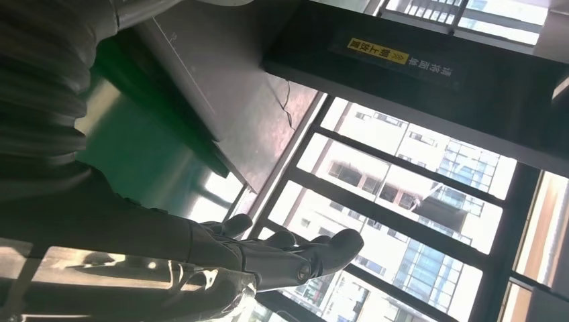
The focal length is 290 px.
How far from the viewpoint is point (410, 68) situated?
0.365 metres

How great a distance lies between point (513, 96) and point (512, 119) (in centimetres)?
2.9

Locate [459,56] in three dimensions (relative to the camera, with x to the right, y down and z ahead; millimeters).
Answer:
(220, -136, 358)

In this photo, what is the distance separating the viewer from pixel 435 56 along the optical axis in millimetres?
364

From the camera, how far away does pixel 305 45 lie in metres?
0.402

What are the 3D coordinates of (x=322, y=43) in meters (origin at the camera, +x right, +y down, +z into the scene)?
(0.054, -0.169, 0.401)

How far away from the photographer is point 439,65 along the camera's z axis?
358 millimetres

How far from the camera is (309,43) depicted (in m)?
0.402

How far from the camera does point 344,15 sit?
41.3cm

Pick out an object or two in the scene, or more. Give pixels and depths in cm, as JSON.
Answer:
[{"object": "black column", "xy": [429, 88], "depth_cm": 35.0}]

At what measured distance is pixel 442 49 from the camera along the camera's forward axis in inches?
14.40

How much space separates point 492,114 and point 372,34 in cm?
18.2

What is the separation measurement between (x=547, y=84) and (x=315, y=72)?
10.48 inches

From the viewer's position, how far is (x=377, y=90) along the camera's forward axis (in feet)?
1.195

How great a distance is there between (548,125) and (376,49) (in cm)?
21.1
